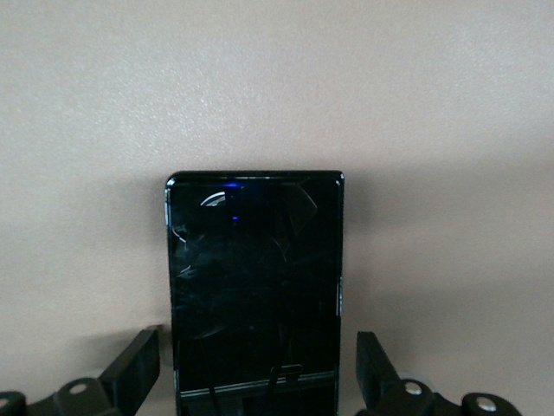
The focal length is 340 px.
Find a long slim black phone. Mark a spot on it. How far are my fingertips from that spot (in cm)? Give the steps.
Where the fingertips would meet: pixel (258, 338), depth ≈ 16.4 cm
Long slim black phone: pixel (254, 278), depth ≈ 13.1 cm
Forward = object depth − fingertip depth = 13.1 − 16.4 = -3.3 cm
Right of the fingertips ≈ 0.0 cm
Down from the fingertips ≈ -3.6 cm
Straight-line distance = √(forward² + right² + down²) = √((-3.3)² + 0.0² + (-3.6)²) = 4.9 cm
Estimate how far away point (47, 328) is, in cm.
13.8
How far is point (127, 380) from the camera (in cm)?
12.1
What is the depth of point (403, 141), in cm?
14.2
